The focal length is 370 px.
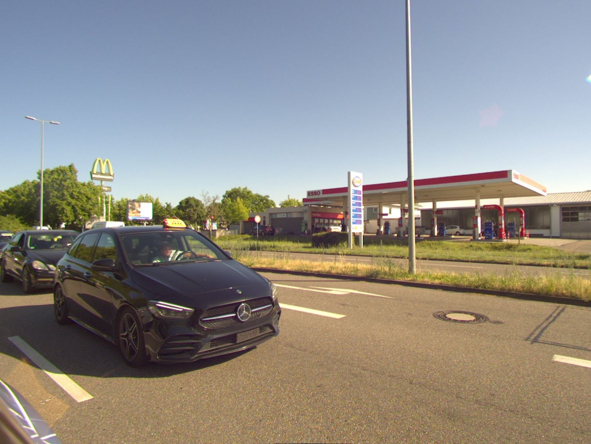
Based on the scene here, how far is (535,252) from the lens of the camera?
25.3m

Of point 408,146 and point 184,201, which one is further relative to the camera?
point 184,201

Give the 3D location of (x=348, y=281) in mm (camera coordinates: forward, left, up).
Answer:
(10085, -1479, -1585)

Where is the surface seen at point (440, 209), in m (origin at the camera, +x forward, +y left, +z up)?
(57.12, -22.95, 1.89)

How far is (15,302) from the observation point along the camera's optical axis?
794cm

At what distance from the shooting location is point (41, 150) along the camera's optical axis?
30955 millimetres

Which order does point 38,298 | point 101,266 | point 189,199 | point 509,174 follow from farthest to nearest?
point 189,199 > point 509,174 > point 38,298 > point 101,266

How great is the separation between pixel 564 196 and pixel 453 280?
182ft

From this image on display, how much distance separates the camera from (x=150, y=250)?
19.9 ft

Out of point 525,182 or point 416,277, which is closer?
point 416,277

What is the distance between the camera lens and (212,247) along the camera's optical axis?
5.62m

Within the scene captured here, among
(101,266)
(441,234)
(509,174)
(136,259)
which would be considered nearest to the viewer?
(101,266)

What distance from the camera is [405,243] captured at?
3337 cm

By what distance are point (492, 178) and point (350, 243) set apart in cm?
1344

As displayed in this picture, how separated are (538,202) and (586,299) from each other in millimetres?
50856

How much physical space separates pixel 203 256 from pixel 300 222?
50.2 meters

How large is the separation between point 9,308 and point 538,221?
5605 centimetres

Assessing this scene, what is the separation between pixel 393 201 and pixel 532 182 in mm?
17393

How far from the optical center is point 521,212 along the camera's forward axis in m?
40.0

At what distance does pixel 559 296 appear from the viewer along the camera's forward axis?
6.88m

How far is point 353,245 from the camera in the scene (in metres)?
32.8

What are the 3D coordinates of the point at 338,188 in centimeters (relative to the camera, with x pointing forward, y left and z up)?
(4246, -507, 370)

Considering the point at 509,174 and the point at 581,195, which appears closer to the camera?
the point at 509,174
